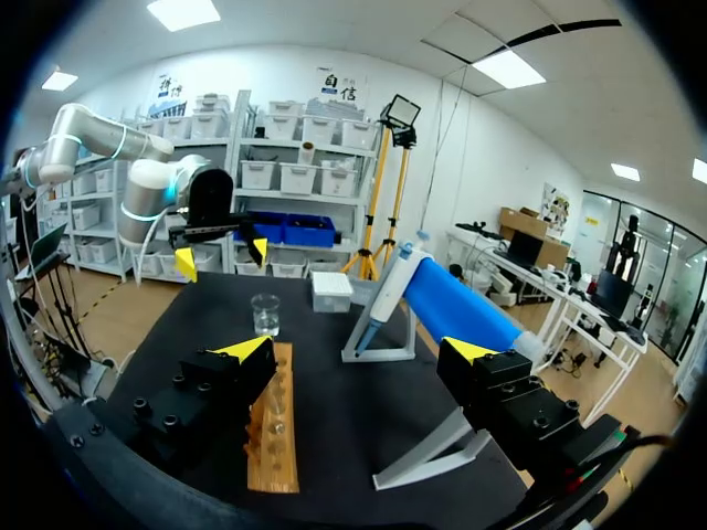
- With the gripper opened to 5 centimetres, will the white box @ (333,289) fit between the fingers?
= nope
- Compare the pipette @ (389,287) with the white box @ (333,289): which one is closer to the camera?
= pipette
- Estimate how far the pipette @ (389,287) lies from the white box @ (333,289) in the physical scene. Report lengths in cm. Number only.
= 32.1
